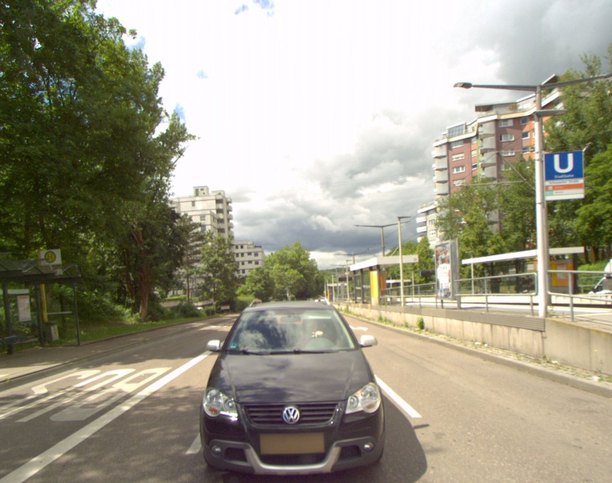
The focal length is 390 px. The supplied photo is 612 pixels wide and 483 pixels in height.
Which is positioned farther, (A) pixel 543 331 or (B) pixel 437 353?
(B) pixel 437 353

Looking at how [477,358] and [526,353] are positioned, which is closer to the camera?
[526,353]

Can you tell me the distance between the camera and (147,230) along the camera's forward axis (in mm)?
27375

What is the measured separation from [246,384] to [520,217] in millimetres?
53508

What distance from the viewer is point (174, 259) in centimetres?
2863

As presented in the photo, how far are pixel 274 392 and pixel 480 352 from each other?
7.97 m

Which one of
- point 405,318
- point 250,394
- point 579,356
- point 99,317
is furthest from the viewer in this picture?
point 99,317

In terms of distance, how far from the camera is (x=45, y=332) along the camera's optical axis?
15.0 meters

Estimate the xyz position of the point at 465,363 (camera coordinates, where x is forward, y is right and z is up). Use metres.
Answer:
(8.97, 3.66, -2.85)

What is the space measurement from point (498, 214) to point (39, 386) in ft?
273

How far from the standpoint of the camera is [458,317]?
11.6 metres

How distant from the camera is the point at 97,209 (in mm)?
14025

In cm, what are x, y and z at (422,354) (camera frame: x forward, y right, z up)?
(1029, 306, -305)

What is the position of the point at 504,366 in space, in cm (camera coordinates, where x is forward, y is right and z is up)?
(792, 400, -258)

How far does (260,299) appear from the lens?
68829mm

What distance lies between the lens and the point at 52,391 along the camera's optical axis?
7070mm

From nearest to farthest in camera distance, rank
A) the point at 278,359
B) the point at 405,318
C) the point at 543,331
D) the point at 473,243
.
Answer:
the point at 278,359, the point at 543,331, the point at 405,318, the point at 473,243

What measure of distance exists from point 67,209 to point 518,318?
42.6 ft

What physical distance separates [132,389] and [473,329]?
8.61 m

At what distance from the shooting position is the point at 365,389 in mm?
3256

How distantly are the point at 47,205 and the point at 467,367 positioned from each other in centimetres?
1340

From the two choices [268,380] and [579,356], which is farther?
[579,356]

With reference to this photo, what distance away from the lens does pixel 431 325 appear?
13.7 metres
